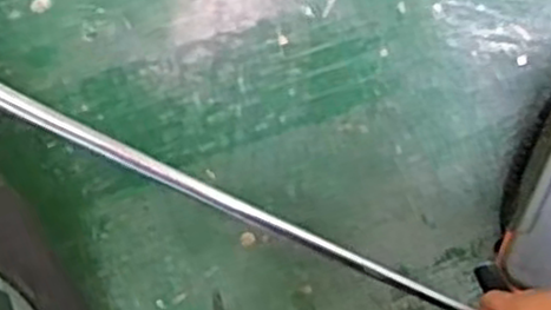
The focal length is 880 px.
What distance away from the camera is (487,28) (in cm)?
120.5

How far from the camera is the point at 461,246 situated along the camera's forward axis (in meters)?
1.043

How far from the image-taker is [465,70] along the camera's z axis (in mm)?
1174

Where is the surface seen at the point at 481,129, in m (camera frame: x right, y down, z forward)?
(0.269, -0.034, 1.128)

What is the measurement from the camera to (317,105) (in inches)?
45.72

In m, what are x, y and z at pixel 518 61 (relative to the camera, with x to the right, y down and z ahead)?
(0.334, -0.128, 1.182)

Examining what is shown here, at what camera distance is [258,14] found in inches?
48.85

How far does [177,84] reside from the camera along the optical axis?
1195 millimetres

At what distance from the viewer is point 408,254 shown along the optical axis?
1047 millimetres

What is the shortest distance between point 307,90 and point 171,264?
0.957ft

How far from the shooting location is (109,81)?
47.40 inches

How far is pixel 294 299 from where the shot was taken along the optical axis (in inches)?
40.52

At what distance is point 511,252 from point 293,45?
42.5 centimetres

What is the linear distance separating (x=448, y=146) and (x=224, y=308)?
1.138 ft

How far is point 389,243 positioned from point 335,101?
21.5cm

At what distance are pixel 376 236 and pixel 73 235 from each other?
1.198ft

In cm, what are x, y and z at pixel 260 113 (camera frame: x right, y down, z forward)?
(-1.9, -5.4, 116.2)
